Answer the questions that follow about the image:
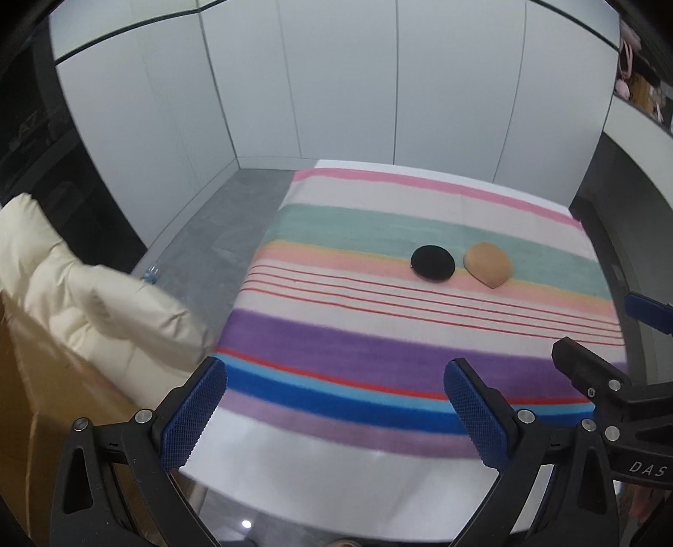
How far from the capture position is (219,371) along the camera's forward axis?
0.321 feet

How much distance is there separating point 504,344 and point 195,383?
28.8cm

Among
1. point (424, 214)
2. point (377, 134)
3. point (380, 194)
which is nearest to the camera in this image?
point (424, 214)

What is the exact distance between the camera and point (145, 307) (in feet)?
0.735

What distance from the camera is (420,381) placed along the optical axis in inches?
8.94

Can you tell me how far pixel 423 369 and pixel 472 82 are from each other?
3.386ft

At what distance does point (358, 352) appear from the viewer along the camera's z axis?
9.85 inches

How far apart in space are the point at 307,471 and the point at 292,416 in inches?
2.17

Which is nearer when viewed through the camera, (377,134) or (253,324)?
(253,324)

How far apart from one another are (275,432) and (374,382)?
10.5 cm

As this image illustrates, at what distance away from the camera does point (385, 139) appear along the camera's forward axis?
1.040 meters

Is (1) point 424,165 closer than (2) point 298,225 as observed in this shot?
No

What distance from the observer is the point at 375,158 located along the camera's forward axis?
1141mm

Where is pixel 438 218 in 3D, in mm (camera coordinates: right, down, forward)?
(152, -82, 364)

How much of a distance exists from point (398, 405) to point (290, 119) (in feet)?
4.142

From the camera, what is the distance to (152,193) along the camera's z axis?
2.952 ft

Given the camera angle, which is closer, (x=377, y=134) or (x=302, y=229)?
(x=302, y=229)

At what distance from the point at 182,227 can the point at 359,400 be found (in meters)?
1.251

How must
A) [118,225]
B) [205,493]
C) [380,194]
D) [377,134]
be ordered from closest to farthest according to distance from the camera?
[205,493]
[380,194]
[118,225]
[377,134]

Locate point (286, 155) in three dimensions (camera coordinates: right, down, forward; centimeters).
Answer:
(-26.1, -62.7, 127.1)

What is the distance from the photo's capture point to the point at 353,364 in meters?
0.243

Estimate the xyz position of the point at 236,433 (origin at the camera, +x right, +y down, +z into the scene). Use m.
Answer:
(-0.096, 0.151, 0.203)

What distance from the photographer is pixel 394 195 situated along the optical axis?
0.401m
